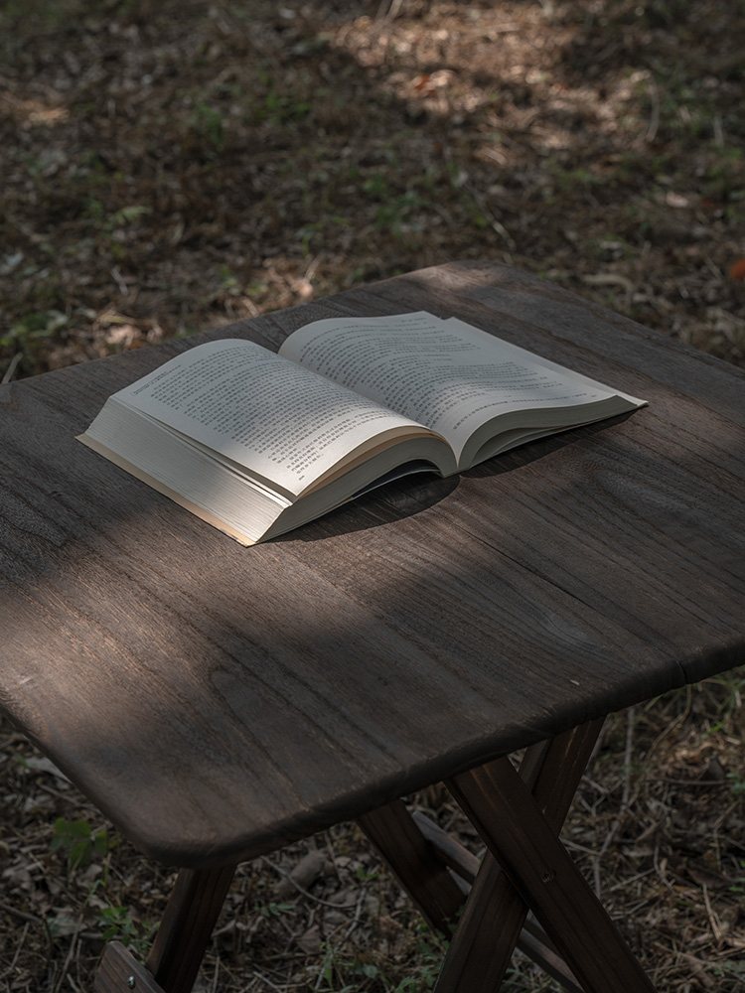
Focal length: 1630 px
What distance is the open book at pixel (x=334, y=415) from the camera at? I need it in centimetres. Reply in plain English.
The distance between the lens and the open book at pixel (x=334, y=415) is 82.4 centimetres.
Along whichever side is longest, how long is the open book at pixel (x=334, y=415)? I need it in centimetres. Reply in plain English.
The physical length of the open book at pixel (x=334, y=415) comes to roughly 29.0 centimetres.
